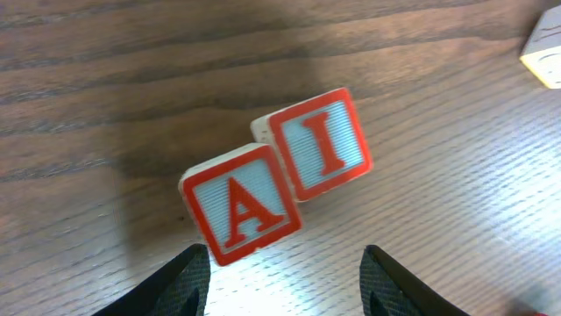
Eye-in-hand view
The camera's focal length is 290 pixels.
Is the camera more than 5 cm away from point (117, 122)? Yes.
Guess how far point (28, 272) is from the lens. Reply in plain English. Point (28, 272) lies at roughly 9.8 cm from the camera.
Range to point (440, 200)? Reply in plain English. The distance between the lens and point (440, 200) is 14.4 cm.
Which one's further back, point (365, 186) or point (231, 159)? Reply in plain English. Of point (365, 186) and point (231, 159), the more remote from the camera is point (365, 186).
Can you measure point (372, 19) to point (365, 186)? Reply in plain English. A straight line from point (372, 19) to point (365, 186) would be 7.6 cm long.
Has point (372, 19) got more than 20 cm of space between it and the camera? No.
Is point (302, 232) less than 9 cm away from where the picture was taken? No.
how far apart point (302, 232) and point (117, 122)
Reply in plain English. Point (302, 232) and point (117, 122) sit about 8.6 cm from each other.
